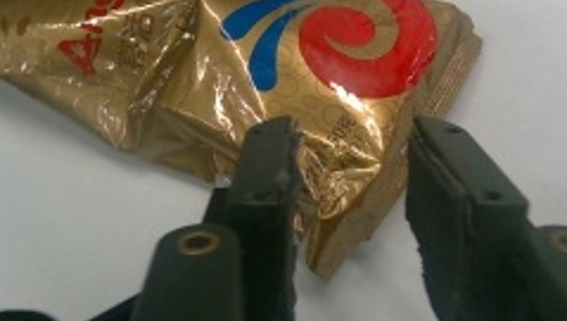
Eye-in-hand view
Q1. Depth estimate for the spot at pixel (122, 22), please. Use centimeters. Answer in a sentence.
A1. The spot at pixel (122, 22) lies at roughly 15.5 centimeters from the camera.

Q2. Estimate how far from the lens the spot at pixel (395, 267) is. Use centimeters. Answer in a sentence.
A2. From the lens, the spot at pixel (395, 267) is about 14.4 centimeters away.

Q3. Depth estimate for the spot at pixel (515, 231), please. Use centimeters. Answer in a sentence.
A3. Relative to the camera, the spot at pixel (515, 231) sits at a depth of 7.3 centimeters.

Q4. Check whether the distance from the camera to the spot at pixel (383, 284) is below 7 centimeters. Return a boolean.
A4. False

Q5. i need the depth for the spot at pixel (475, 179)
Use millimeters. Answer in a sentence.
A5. In camera coordinates, the spot at pixel (475, 179) has a depth of 77 millimeters.

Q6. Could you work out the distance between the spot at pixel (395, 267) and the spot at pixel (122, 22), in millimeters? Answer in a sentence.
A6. The Euclidean distance from the spot at pixel (395, 267) to the spot at pixel (122, 22) measures 107 millimeters.

